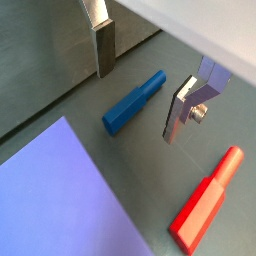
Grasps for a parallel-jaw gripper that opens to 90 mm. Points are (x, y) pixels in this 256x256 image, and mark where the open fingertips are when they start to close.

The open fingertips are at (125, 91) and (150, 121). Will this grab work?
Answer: Yes

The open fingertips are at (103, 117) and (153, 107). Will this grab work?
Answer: No

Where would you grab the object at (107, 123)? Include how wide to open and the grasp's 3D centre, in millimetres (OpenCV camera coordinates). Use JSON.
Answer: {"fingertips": [[124, 83], [134, 149]], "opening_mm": 81, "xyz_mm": [5, -15, 200]}

